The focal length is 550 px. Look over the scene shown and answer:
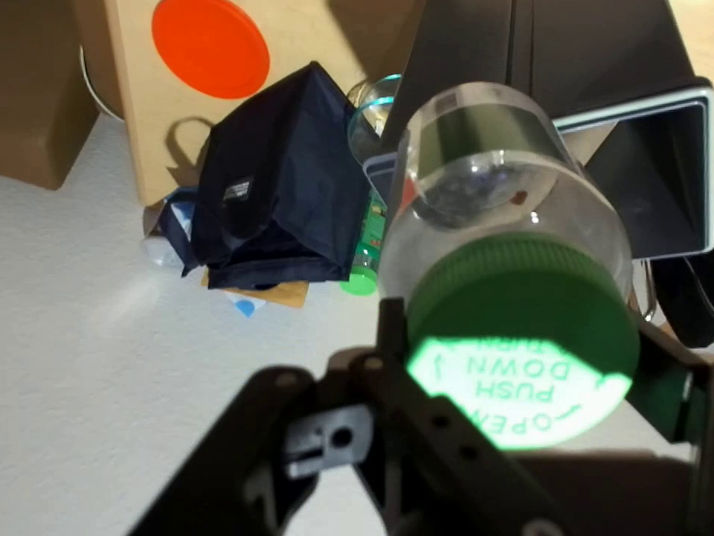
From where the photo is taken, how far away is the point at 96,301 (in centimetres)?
96.3

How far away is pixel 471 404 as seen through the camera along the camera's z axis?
0.13 metres

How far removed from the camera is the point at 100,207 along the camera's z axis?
1.04 metres

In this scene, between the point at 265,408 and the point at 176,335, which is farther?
the point at 176,335

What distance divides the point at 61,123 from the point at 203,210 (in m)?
0.33

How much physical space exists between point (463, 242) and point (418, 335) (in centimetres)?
3.0

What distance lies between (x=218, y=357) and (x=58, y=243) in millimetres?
342

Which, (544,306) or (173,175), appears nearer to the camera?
(544,306)

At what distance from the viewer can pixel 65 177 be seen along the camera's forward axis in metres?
1.00

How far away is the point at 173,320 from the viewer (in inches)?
38.35

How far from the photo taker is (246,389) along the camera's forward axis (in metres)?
0.11

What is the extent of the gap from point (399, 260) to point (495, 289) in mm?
46

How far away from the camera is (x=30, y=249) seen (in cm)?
98.2

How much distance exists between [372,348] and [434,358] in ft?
0.05

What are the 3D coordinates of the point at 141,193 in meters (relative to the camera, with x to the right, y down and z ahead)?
(-0.394, -0.138, 1.044)

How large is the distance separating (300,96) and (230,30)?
4.80 inches

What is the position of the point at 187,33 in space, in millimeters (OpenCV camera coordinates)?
(-218, -305, 731)

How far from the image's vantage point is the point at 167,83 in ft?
2.67

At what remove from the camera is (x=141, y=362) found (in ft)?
3.05

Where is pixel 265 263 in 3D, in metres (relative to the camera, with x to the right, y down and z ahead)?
(-0.124, -0.007, 0.758)

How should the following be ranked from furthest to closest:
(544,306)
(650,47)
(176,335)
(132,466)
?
(176,335) → (132,466) → (650,47) → (544,306)

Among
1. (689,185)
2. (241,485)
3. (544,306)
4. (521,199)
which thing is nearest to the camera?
(241,485)
